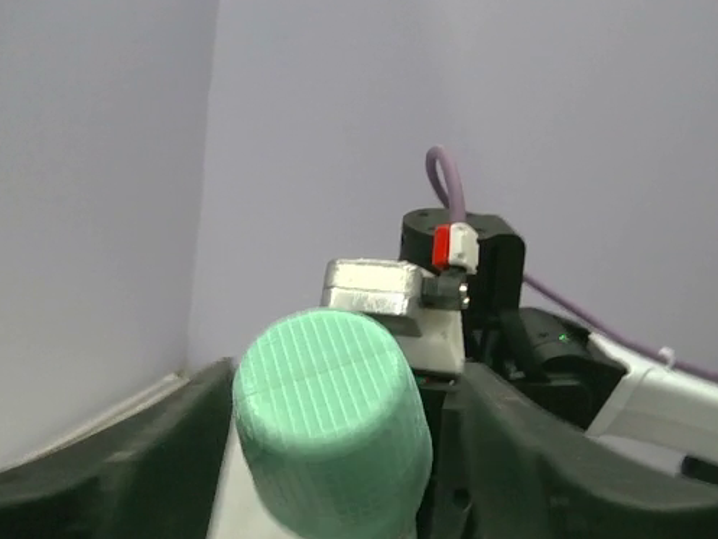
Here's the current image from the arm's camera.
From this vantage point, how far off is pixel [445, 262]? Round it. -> 26cm.
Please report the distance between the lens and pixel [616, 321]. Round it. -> 74cm.
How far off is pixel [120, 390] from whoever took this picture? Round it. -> 97cm.
